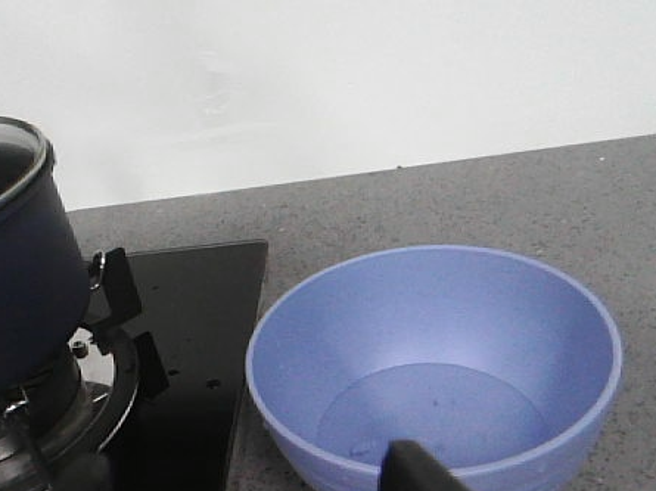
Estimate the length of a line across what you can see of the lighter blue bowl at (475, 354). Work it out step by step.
True size ≈ 14.1 cm
Opposite edges: (250, 387), (620, 376)
Size in the image = √((620 − 250)² + (387 − 376)²) = 370 px
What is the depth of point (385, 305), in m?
0.376
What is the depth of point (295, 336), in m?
0.351
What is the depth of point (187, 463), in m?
0.365
